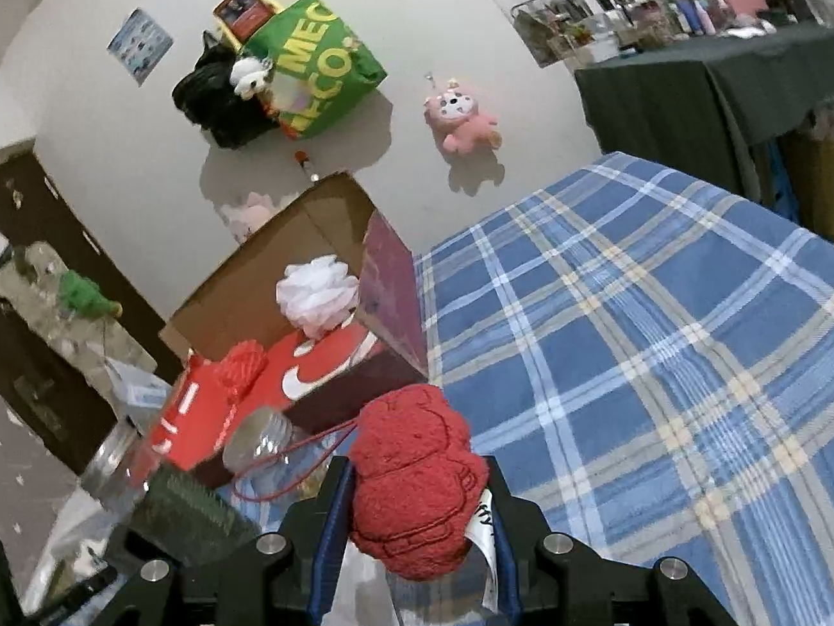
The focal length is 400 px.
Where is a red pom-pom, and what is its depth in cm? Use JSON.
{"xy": [242, 362], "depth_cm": 46.0}
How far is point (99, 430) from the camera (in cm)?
102.2
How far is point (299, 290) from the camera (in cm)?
42.5
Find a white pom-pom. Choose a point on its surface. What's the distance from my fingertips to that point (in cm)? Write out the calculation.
Where the fingertips would meet: at (412, 476), depth: about 12.9 cm
White pom-pom: at (316, 295), depth: about 42.7 cm
Forward = object depth - fingertip depth = 42.7 - 12.9 = 29.8 cm
Right of the fingertips: about -10.4 cm
Down from the fingertips: about -11.6 cm
Straight-line distance = sqrt(forward^2 + right^2 + down^2) = sqrt(29.8^2 + (-10.4)^2 + (-11.6)^2) = 33.6 cm
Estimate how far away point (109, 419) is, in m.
1.077
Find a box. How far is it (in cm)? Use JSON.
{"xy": [309, 240], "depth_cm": 46.3}
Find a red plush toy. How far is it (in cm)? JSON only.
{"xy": [417, 478], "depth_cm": 10.0}
